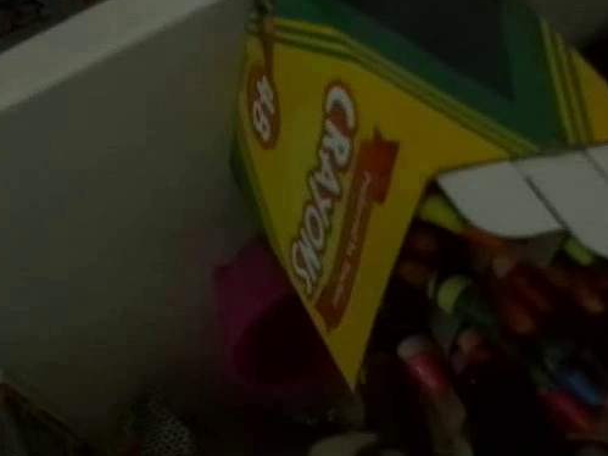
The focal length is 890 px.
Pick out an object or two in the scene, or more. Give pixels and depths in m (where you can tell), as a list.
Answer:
- red crayon [425,362]
- pink cup [265,316]: 0.272 m

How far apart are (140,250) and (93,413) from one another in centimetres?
8.0

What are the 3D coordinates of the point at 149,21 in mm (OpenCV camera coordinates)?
(-38, -50, 223)

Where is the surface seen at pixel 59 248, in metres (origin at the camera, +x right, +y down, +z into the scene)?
(-0.070, 0.006, 0.255)

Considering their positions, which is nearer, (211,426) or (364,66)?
(364,66)

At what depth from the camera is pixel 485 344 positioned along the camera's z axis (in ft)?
0.63

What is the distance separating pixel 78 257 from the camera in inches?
10.27

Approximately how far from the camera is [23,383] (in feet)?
0.94

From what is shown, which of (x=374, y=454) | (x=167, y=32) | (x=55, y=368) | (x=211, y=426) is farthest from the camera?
(x=211, y=426)

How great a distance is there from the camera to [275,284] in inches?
10.59

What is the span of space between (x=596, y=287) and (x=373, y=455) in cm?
7.1

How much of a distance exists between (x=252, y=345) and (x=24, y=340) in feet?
0.23

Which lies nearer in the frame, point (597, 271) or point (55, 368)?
point (597, 271)

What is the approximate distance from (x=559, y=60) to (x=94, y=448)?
0.21 metres

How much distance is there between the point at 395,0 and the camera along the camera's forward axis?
0.20 metres

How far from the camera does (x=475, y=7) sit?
0.21 metres

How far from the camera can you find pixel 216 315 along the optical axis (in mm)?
308

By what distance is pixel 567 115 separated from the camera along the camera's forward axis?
0.608 ft
